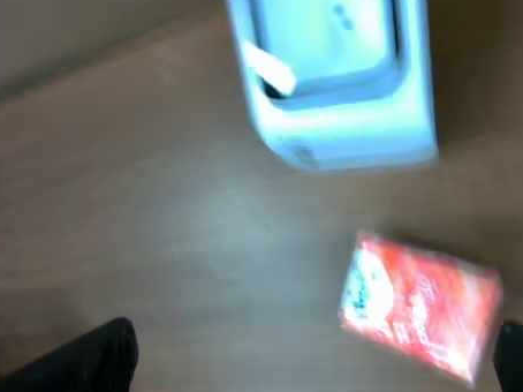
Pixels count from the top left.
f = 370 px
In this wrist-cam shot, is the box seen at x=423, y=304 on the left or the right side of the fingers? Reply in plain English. In the photo, the box seen at x=423, y=304 is found to the right of the gripper.
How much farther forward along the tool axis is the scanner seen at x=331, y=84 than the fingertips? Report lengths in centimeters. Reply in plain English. Depth-wise, along the approach, the scanner seen at x=331, y=84 lies in front of the fingers by 11.7 cm.
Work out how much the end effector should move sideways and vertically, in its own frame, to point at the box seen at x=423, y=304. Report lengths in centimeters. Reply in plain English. To line the gripper up with the box seen at x=423, y=304 in its own frame, it should move 5.6 cm to the right and 6.0 cm down.
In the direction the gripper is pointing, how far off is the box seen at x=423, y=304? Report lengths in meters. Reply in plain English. The fingertips would draw level with the box seen at x=423, y=304 after a forward move of 0.083 m.
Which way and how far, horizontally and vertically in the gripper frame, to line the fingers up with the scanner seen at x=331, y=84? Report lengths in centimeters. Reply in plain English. To center the scanner seen at x=331, y=84 on the tool axis, the gripper moves 0.7 cm to the right and 4.6 cm up.
